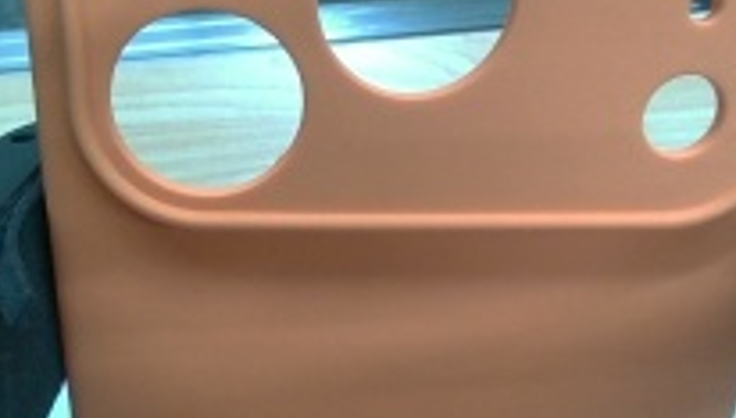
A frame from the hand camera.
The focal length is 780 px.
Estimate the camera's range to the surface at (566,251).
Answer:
Approx. 0.082 m.
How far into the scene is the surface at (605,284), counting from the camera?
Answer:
Approx. 0.084 m.
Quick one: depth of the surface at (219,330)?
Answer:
Approx. 0.082 m.
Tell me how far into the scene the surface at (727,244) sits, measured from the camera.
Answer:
Approx. 0.084 m.
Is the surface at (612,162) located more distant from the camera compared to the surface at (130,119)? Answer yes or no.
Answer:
No.
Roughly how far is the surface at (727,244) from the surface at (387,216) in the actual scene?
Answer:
Approx. 0.036 m.
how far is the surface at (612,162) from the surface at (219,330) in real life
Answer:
Approx. 0.044 m.
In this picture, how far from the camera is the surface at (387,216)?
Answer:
Approx. 0.078 m.
